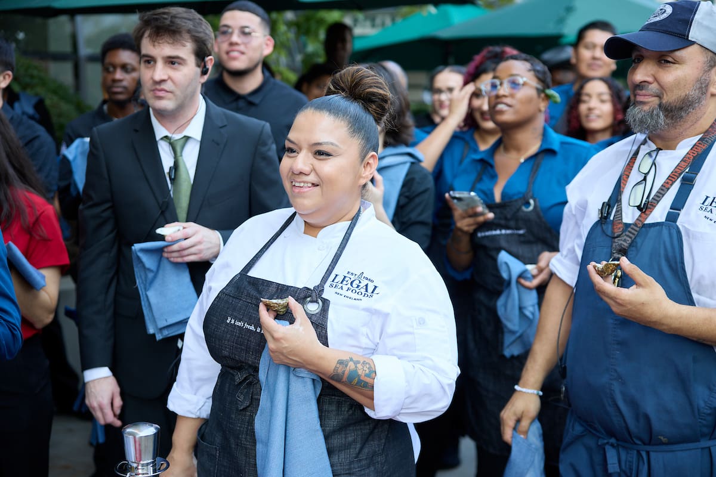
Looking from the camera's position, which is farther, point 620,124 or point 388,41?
point 388,41

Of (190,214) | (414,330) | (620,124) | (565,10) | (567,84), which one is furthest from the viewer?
(565,10)

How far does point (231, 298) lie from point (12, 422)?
1323 millimetres

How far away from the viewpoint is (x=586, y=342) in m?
2.39

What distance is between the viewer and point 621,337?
229 cm

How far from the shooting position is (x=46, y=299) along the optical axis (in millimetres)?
2914

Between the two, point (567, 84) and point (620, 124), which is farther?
point (567, 84)

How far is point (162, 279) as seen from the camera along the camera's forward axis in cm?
284

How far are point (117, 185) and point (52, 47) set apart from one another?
24.4 ft

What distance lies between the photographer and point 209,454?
7.38 ft

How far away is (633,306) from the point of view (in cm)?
207

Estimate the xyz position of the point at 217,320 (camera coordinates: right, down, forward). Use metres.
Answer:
(-0.44, 0.26, 2.19)

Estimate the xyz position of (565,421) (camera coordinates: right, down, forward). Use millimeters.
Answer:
(993, 876, 3369)

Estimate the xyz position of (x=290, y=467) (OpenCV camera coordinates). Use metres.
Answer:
(-0.19, 0.65, 1.99)

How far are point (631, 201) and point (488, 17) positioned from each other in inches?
267

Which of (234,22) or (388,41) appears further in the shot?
(388,41)

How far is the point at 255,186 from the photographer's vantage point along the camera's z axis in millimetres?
3059

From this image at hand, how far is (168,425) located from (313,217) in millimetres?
1333

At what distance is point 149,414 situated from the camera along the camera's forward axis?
2.98 metres

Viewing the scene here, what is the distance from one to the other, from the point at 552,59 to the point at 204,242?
5.22 meters

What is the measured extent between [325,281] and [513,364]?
5.69ft

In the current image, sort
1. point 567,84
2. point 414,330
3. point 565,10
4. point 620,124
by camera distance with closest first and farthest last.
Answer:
point 414,330 → point 620,124 → point 567,84 → point 565,10

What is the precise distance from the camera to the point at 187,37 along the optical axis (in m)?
3.03
